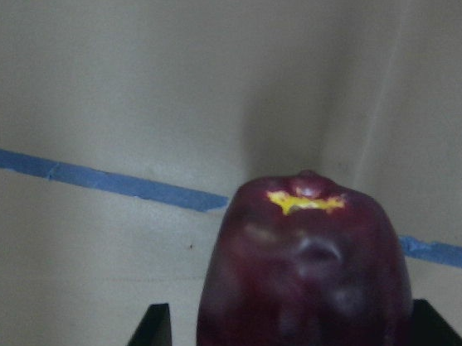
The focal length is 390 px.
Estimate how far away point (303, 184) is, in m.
0.144
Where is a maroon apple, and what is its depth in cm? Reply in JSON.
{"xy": [306, 291], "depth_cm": 12.3}
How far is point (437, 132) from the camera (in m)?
0.146
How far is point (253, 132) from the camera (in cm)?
15.6
